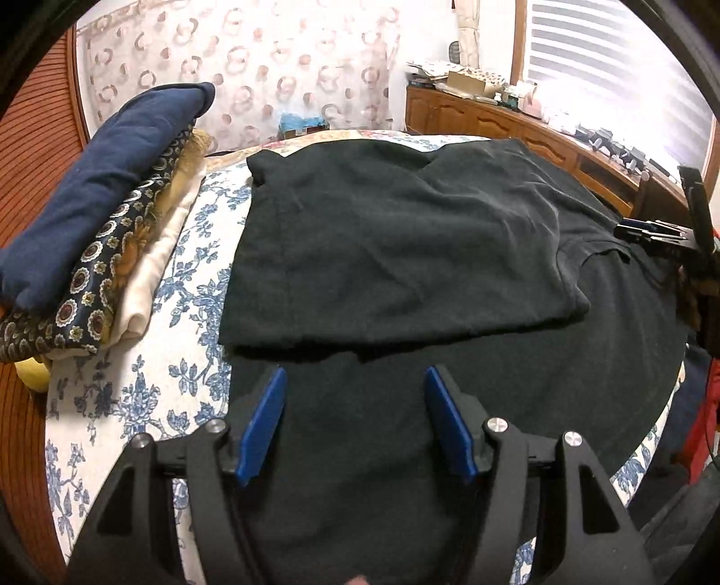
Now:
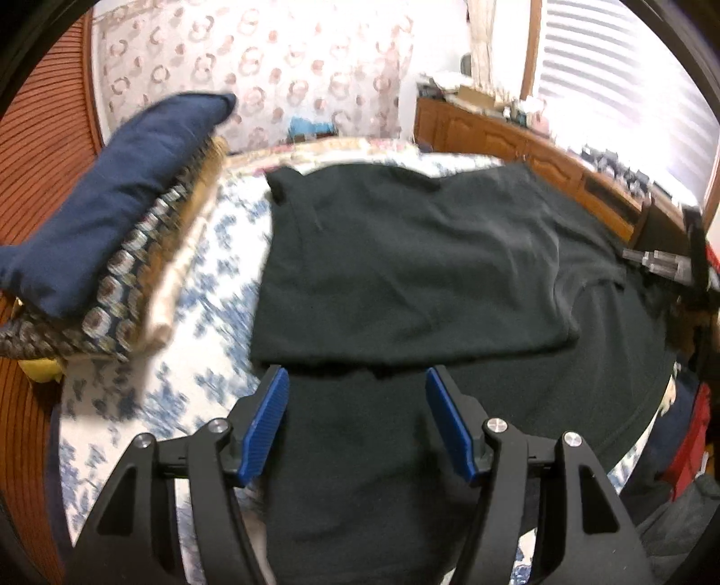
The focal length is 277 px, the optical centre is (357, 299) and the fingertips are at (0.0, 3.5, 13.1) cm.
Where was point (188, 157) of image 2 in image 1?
[166, 147]
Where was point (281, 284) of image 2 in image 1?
[255, 264]
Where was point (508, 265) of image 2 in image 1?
[505, 236]
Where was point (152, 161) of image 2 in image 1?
[127, 152]
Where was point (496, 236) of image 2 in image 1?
[490, 206]
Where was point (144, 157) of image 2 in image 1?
[119, 149]
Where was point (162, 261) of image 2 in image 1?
[139, 252]
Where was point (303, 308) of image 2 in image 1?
[278, 287]
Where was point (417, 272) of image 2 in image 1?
[405, 246]
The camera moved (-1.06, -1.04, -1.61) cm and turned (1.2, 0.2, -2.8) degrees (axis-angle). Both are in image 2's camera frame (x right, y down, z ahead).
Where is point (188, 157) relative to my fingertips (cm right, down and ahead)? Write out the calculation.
In image 1: (166, 147)
Lens distortion: too large to triangulate
Depth by eye ≈ 18.3 cm
Right of the camera ≈ -14.6 cm
Down from the camera ≈ -12.3 cm
From the fingertips = (right, down, depth) - fingertips = (-14.6, -12.3, 18.3) - (0.0, 3.5, 13.1) = (-14.6, -15.8, 5.2) cm
Between the fingers? no
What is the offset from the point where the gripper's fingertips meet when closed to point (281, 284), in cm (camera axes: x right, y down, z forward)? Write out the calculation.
In image 1: (255, 264)
Lens distortion: too large to triangulate
Depth by eye ≈ 16.9 cm
Right of the camera = (x - centre x) × depth / focal length = (281 - 357) × 16.9 / 277 = -4.6 cm
Down from the camera = (y - centre y) × depth / focal length = (284 - 299) × 16.9 / 277 = -0.9 cm
From the fingertips = (right, down, depth) - fingertips = (-4.6, -0.9, 16.9) - (0.0, 3.5, 13.1) = (-4.6, -4.4, 3.8) cm
Between the fingers? no
